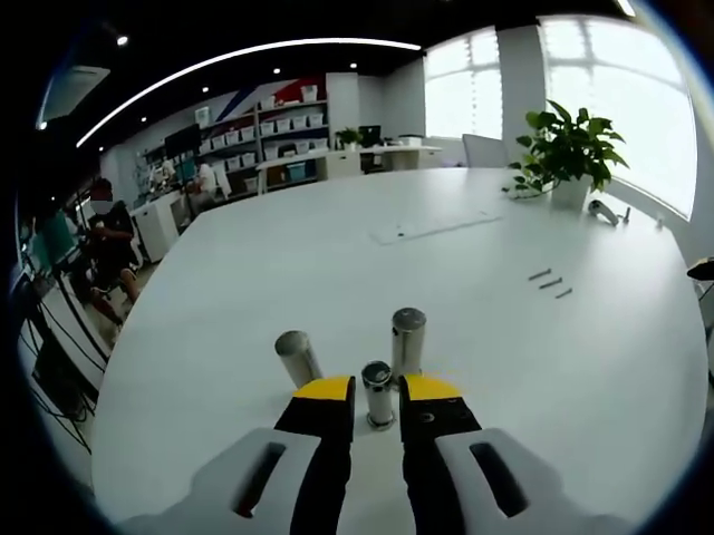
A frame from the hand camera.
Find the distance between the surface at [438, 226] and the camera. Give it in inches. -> 15.8 inches
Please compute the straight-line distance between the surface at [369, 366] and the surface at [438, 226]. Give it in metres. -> 0.339 metres
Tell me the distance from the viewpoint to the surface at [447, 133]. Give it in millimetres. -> 3189 millimetres
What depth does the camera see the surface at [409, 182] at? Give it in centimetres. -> 73.2 centimetres
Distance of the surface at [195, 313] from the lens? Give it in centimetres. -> 23.1 centimetres
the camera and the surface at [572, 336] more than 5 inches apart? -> Yep
